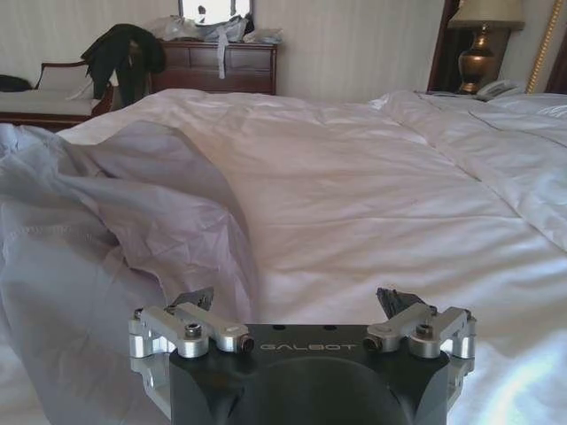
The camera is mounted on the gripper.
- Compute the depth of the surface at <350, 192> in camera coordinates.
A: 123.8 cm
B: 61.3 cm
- B: 61.3 cm
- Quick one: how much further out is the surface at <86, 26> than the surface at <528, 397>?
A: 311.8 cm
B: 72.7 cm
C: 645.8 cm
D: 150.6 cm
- A: 311.8 cm
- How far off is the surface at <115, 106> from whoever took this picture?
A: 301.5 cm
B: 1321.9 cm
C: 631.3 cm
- A: 301.5 cm
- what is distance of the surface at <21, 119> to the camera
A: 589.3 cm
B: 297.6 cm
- B: 297.6 cm
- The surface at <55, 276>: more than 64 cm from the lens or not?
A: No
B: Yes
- A: No
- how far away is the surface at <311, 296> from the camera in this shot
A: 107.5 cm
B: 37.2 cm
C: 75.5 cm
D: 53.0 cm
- B: 37.2 cm
